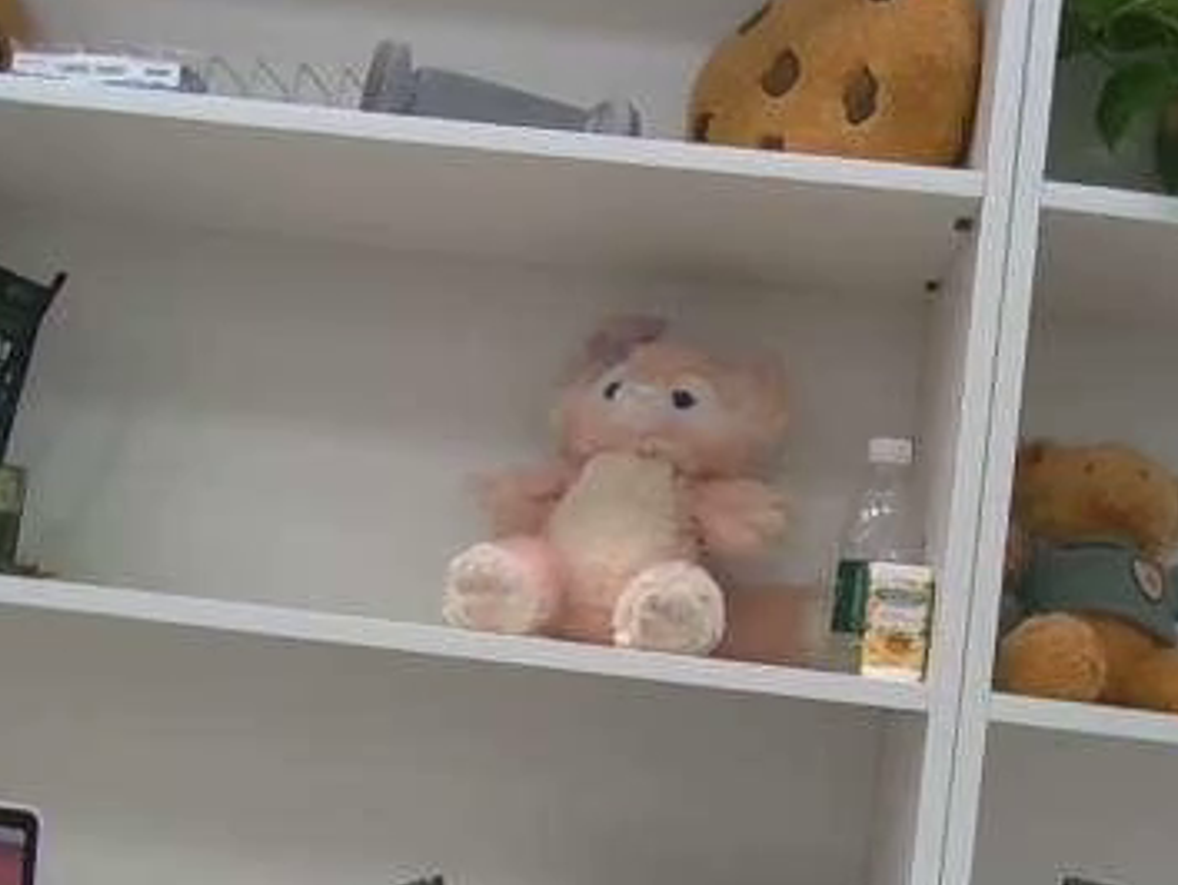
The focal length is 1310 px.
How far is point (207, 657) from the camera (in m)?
1.092
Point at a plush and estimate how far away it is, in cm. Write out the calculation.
Location: (610, 547)
Endpoints: (536, 467), (769, 546)
Span in pixels = √((769 − 536)² + (546 − 467)²) = 246 px
Real span ≈ 19.5 cm
Depth = focal length × real span / span in pixels = 1310 × 19.5 / 246 = 103.8 cm
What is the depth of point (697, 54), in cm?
111.4
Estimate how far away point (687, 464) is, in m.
0.992
